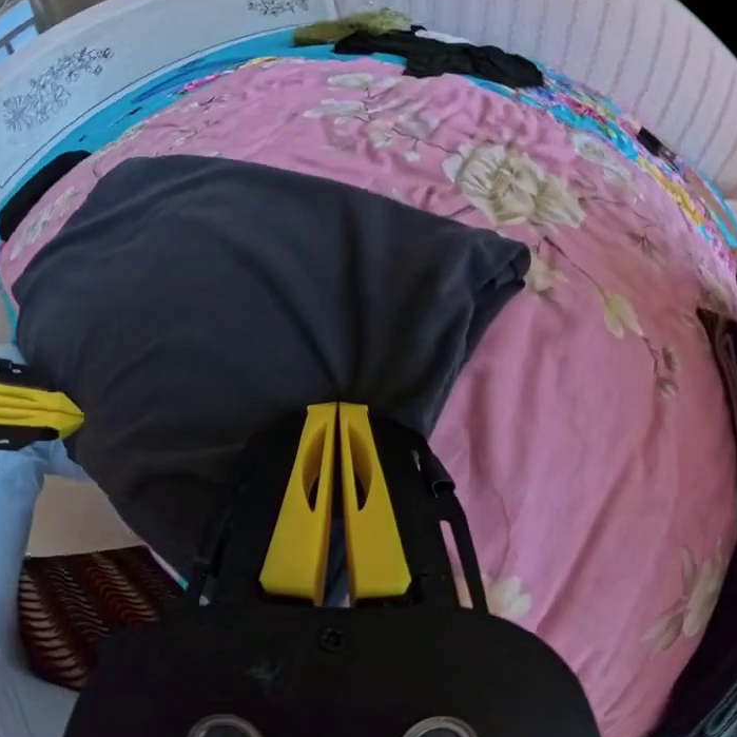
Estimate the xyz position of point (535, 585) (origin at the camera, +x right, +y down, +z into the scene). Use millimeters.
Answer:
(96, 114, 121)

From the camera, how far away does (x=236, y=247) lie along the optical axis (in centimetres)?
19.7

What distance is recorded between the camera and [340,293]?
180 mm

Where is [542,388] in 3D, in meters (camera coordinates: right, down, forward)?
(0.105, 0.009, 0.163)

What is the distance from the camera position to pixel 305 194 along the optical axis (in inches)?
8.59

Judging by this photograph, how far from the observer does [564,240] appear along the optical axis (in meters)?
0.227

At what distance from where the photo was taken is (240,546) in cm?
5.8

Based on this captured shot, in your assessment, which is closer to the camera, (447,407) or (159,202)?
(447,407)

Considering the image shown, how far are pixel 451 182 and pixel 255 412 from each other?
0.276 metres

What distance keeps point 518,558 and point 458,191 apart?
0.294 meters

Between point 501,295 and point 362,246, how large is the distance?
0.096 metres

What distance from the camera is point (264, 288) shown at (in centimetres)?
18.3

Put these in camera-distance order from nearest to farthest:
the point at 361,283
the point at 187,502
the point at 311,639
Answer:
the point at 311,639 < the point at 187,502 < the point at 361,283

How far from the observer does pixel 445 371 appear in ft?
0.498

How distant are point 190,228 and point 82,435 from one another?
18.7 centimetres

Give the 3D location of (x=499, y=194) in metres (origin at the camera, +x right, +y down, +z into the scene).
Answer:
(0.132, -0.173, 0.256)

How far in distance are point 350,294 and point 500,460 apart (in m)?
0.128

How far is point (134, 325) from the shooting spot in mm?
173

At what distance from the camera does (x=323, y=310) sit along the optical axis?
17.6 cm

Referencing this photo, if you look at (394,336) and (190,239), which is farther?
(190,239)

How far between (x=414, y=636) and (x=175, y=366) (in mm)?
186

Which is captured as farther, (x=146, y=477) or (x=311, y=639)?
(x=146, y=477)

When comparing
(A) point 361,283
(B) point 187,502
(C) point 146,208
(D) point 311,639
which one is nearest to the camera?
(D) point 311,639
